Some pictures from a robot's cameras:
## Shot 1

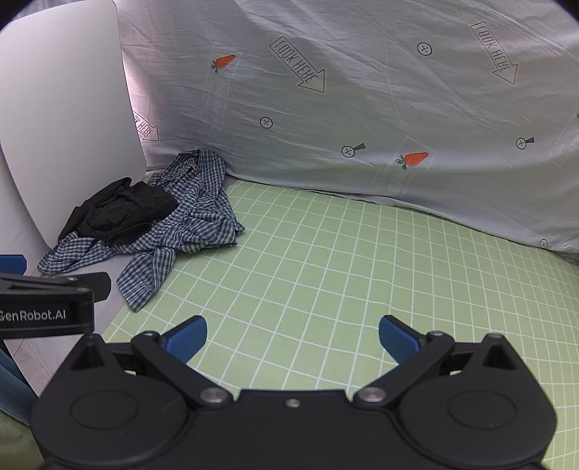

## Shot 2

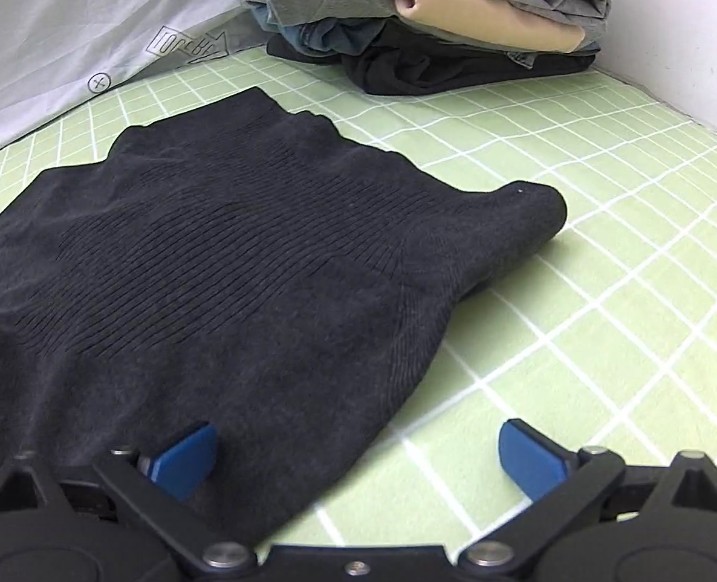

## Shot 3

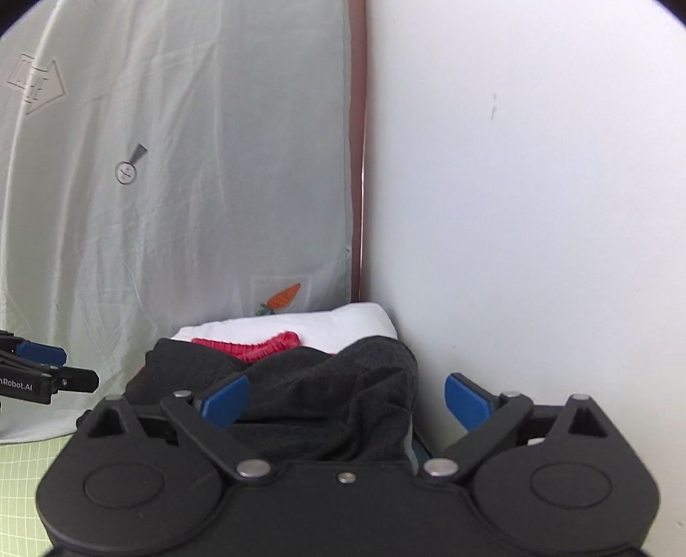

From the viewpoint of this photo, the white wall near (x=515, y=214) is 21 centimeters away.
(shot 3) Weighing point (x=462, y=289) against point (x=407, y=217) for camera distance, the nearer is point (x=462, y=289).
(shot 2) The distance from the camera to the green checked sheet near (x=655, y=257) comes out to 22 centimeters.
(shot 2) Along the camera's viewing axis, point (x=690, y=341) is 18 centimeters out.
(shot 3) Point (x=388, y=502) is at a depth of 5 centimeters.
